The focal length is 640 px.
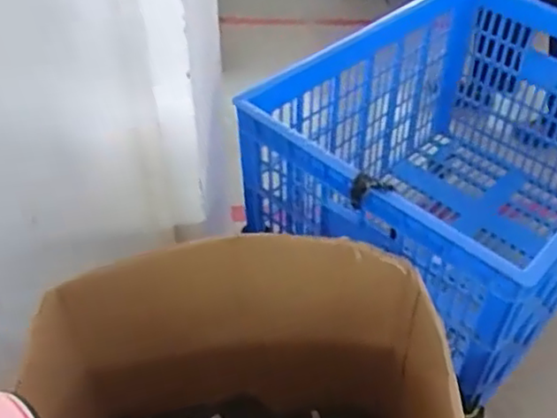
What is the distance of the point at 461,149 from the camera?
1.966 meters

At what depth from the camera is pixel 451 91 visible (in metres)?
1.917

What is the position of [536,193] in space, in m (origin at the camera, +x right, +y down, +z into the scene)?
(0.761, -0.044, 1.834)

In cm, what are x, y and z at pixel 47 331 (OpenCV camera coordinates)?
(-36.2, 19.3, 106.4)

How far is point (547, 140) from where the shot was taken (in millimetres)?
1774

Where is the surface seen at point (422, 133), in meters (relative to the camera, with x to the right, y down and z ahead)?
(0.444, -0.235, 1.950)

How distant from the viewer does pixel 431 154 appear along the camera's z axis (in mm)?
1991

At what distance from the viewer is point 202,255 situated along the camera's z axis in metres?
1.007

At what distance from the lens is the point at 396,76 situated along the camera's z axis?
1.654m

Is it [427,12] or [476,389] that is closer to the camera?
[476,389]

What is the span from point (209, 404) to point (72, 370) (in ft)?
0.979

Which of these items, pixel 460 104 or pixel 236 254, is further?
pixel 460 104

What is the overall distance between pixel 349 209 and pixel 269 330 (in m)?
0.264

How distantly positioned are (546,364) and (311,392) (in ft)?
2.507

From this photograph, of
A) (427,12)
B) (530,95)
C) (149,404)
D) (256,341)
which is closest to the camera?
(256,341)

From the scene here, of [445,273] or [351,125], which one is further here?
[351,125]

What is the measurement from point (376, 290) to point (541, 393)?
943mm

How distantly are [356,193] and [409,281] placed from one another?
0.586ft

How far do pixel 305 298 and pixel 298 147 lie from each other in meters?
0.287

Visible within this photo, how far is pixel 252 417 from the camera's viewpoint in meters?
1.322

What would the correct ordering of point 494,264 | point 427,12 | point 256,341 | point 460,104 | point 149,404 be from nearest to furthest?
point 494,264 < point 256,341 < point 149,404 < point 427,12 < point 460,104

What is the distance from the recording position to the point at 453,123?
6.477 feet

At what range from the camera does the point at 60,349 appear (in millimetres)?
1101
